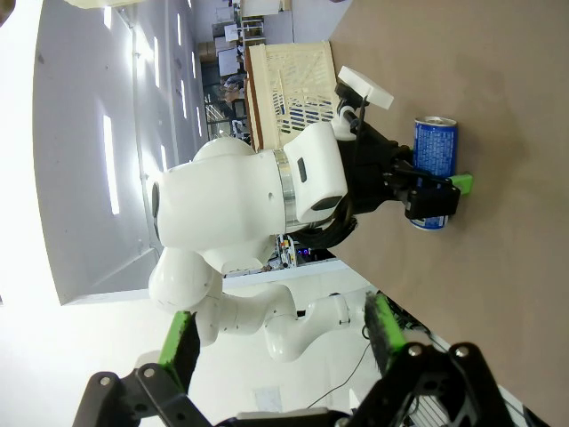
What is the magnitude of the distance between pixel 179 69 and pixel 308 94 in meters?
5.657

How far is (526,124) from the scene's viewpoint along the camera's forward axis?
0.720 feet

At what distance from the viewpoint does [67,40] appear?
2.015 meters

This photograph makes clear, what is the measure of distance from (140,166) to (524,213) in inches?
169.66

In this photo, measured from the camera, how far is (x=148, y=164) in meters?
4.168

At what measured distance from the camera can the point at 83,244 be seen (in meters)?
2.304

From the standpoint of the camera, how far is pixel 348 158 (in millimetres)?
294

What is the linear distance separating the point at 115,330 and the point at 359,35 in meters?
2.154

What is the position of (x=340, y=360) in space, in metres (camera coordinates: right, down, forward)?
(0.355, 0.905, 1.876)

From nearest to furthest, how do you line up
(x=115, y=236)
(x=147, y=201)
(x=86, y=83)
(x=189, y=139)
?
(x=86, y=83)
(x=115, y=236)
(x=147, y=201)
(x=189, y=139)

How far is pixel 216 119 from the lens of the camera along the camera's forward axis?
5.891 m

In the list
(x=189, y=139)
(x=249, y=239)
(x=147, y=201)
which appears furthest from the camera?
(x=189, y=139)

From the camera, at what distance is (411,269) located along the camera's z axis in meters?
0.508

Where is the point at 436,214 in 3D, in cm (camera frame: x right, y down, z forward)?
(15.3, -0.4, 29.6)

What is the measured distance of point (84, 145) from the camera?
2444 millimetres

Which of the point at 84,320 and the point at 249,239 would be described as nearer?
the point at 249,239

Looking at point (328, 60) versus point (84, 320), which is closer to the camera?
point (328, 60)

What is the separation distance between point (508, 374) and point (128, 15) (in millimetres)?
5010

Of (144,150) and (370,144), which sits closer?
(370,144)

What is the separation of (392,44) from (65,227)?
2509 mm

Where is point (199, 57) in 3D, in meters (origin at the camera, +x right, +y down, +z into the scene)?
(-1.709, -3.246, 5.685)

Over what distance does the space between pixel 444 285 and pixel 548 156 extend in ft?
0.836

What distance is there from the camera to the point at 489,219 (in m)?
0.299
